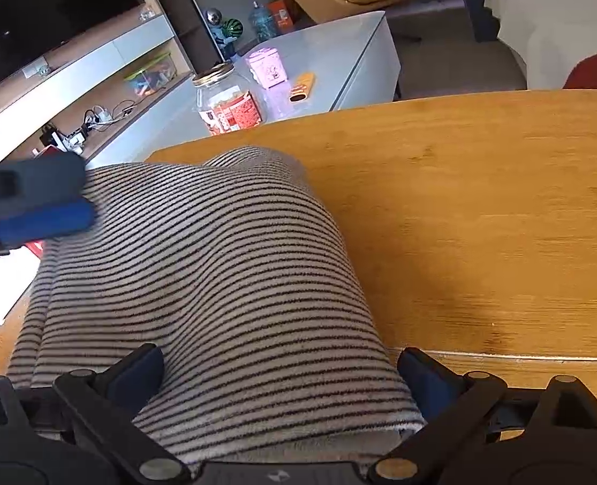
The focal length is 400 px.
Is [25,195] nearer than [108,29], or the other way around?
[25,195]

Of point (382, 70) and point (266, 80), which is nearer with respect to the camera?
point (266, 80)

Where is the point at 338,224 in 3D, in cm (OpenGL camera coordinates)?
(2.6, 1.2, -25.6)

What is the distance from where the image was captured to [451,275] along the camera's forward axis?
0.626ft

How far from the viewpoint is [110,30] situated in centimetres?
216.1

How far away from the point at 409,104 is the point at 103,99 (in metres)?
2.550

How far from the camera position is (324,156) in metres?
0.331

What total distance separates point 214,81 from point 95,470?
750 mm

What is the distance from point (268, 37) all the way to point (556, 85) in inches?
146.89

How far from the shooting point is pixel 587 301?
14.7 centimetres

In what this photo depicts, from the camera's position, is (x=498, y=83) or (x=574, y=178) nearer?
(x=574, y=178)

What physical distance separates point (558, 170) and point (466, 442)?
8.72 inches

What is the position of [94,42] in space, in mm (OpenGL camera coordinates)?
(-1272, 1292, -2069)

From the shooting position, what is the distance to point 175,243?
6.19 inches

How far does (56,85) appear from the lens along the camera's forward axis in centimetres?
181.9

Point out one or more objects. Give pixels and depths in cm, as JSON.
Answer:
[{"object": "striped garment", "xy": [210, 280], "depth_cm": 14.2}, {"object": "wooden table", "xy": [515, 216], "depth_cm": 20.3}]

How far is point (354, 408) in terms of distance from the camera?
10.2cm

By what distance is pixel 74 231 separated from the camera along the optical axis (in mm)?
184
